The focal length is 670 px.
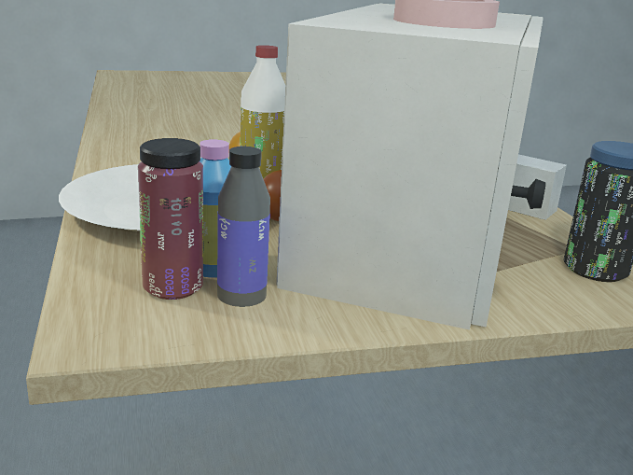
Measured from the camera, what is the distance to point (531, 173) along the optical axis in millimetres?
926

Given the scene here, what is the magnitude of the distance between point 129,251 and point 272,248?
0.541 feet

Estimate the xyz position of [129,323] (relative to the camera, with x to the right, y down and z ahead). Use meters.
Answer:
(-0.173, 0.079, 0.615)

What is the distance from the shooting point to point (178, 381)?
0.570 m

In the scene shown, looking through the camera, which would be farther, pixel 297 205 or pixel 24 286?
pixel 24 286

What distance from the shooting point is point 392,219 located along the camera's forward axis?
0.630 m

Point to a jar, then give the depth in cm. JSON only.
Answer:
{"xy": [171, 217], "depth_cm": 62.0}

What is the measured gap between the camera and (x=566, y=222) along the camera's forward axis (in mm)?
932

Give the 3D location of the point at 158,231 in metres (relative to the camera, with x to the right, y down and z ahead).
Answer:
(-0.149, -0.005, 0.626)

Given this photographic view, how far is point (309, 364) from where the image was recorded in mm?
597

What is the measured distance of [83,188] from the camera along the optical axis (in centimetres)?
88.4

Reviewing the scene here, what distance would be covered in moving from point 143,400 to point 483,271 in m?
1.484

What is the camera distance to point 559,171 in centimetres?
92.3

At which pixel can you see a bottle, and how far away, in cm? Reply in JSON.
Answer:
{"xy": [264, 110], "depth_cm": 89.8}

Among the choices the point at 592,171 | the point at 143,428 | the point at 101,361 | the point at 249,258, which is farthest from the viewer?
the point at 143,428

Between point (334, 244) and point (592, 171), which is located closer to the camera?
point (334, 244)

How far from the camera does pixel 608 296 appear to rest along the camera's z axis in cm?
73.3

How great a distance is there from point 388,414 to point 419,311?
1.334 meters

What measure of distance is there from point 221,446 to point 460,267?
1.289m
